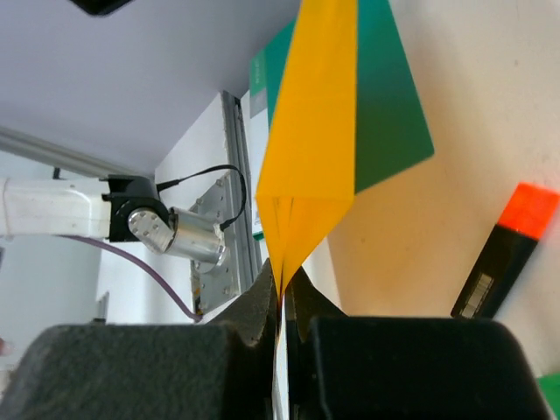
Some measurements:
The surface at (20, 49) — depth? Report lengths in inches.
20.0 in
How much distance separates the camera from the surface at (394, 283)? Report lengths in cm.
29.2 cm
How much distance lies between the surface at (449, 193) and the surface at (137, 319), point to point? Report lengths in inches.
23.9 in
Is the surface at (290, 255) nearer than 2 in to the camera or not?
no
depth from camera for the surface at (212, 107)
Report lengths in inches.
25.6 in
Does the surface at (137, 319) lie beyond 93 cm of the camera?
no
